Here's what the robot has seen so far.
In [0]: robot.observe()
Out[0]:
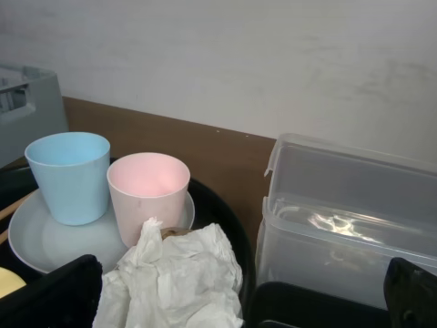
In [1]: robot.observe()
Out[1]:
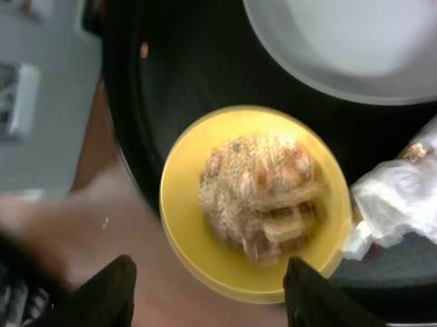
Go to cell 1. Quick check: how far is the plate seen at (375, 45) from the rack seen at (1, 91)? Approximately 261 mm.
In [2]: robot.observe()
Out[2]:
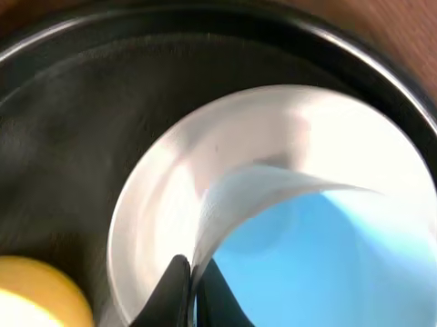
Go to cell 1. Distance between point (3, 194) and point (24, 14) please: 145 mm or so.
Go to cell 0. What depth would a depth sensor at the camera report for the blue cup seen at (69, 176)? I'd estimate 305 mm.
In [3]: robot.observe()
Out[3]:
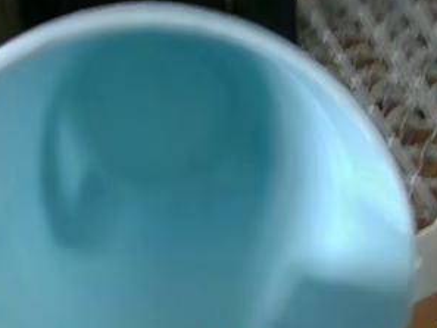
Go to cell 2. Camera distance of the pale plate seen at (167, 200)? 173 mm.
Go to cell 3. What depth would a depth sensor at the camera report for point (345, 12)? Somewhere near 697 mm.
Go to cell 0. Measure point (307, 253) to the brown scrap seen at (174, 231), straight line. approx 123 mm
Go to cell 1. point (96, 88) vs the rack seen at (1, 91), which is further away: Point (96, 88) is the more distant one.
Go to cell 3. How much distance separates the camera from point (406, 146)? About 560 mm.
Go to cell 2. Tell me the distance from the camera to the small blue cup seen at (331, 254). About 142 mm from the camera.
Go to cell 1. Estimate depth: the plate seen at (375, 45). Depth: 188 mm.
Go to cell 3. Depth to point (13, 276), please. 120 mm.
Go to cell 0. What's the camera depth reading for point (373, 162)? Looks like 357 mm.
